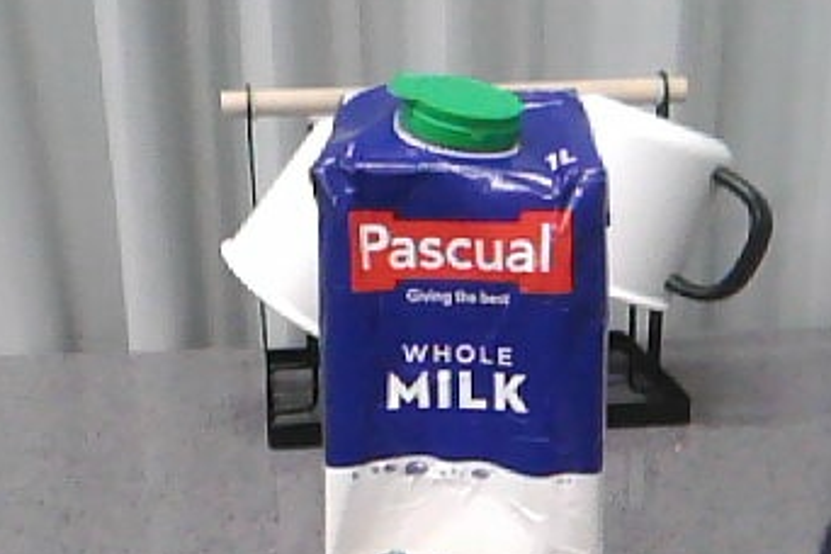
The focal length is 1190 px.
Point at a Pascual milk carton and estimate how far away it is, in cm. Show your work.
Location: (460, 467)
Edge pixels: (326, 460), (601, 460)
Size in the image = 601 - 326 = 275 px
True size ≈ 6.9 cm
Depth = focal length · true size / size in the image = 1190 · 6.9 / 275 = 29.9 cm
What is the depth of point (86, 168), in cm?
75.6
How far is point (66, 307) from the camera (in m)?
0.786
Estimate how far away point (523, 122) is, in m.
0.306
